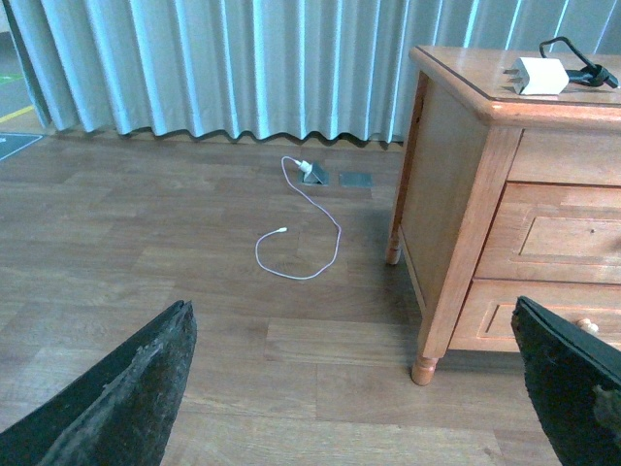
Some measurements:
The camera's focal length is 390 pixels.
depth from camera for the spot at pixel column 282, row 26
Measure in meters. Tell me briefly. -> That's 1.53 m.
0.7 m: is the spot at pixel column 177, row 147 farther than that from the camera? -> yes
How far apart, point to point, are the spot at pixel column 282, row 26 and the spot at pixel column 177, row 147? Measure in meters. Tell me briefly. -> It's about 0.67 m.
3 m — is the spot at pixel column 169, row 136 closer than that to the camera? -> yes
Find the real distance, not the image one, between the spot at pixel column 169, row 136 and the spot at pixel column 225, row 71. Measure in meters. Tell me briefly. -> About 0.44 m.
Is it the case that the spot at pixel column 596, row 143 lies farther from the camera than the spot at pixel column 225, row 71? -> no
